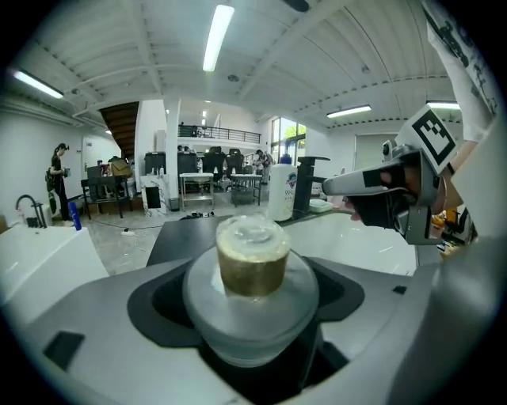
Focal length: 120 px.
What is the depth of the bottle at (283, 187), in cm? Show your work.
Physical size ≈ 6.9 cm
Opposite edges: (269, 186), (294, 188)
Size in pixels = √((294 - 269)² + (188 - 186)²) = 25 px
Depth = focal length × physical size / size in pixels = 120 × 6.9 / 25 = 33.1 cm
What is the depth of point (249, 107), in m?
2.99
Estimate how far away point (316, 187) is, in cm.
439.8
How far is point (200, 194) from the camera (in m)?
3.13
